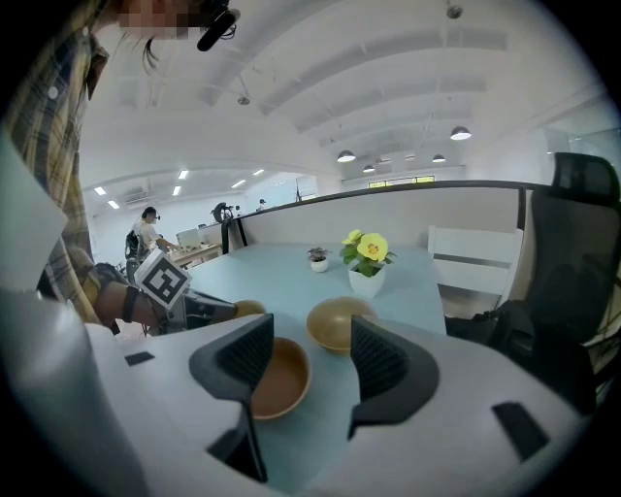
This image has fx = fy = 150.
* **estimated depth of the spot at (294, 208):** 34.7 inches
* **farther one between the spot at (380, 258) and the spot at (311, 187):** the spot at (311, 187)
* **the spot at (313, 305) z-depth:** 13.3 inches
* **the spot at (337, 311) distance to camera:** 10.4 inches
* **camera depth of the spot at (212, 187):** 171.7 inches
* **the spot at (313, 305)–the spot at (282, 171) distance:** 177.5 inches
